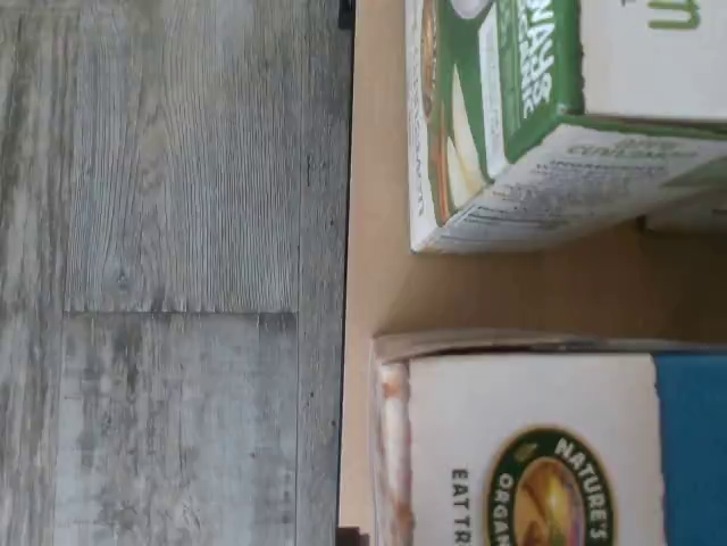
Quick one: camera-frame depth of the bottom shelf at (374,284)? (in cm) about 32.1 centimetres
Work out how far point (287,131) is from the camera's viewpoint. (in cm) about 40.6 centimetres
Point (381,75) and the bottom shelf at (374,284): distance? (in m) about 0.100 metres
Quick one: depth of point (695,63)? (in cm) about 12.3 centimetres
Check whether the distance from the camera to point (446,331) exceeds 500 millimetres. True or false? false
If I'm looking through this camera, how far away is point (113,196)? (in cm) about 39.8 centimetres
